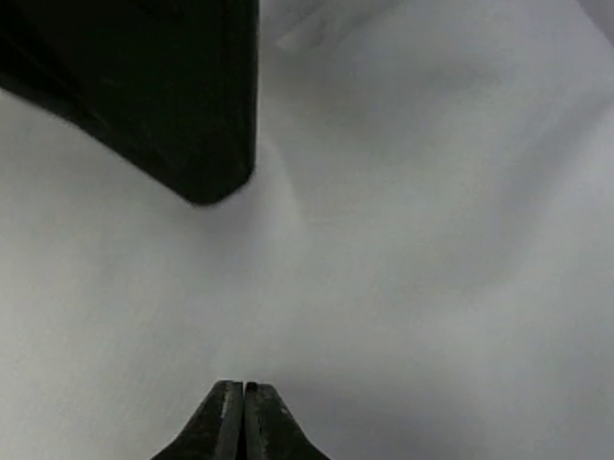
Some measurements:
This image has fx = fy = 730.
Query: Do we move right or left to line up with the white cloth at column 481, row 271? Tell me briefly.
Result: Confirmed: right.
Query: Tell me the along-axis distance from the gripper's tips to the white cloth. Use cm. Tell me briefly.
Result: It's 1.7 cm.
